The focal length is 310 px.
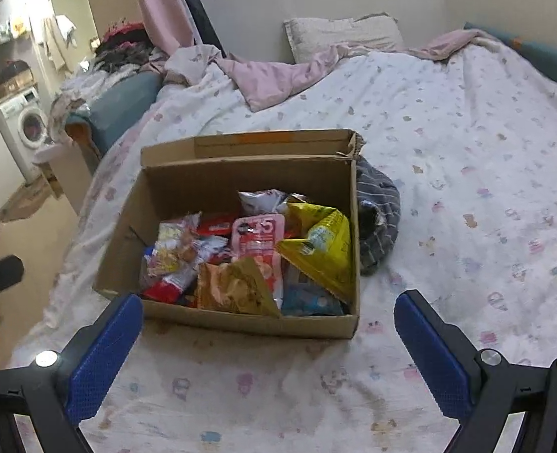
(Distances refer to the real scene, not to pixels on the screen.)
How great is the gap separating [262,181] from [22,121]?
2.886m

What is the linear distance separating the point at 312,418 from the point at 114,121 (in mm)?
709

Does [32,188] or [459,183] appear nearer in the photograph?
[459,183]

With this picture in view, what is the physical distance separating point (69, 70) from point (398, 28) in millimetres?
2959

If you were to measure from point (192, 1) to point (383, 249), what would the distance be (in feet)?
4.080

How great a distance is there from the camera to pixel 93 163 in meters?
0.610

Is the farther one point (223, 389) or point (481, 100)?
point (481, 100)

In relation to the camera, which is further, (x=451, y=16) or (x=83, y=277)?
(x=451, y=16)

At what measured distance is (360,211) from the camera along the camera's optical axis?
39.8 centimetres

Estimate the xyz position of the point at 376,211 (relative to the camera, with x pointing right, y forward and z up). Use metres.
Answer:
(0.122, 0.370, 0.018)

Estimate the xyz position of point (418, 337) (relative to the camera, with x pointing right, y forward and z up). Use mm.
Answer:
(47, 91, -37)

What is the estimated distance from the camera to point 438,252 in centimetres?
36.4

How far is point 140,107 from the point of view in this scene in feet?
2.496

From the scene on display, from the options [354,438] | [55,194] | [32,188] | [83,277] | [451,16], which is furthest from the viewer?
[32,188]

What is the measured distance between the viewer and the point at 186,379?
0.295 metres

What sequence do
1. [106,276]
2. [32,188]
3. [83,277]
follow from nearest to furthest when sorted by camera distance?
1. [106,276]
2. [83,277]
3. [32,188]

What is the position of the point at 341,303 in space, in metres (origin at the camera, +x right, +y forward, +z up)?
(0.064, 0.303, -0.078)

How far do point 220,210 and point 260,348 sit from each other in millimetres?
215

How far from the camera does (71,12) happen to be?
2.081 meters

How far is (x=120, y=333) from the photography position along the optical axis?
0.090m

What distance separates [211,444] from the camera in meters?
0.236

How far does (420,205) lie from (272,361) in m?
0.311

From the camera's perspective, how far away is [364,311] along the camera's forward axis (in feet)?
1.123
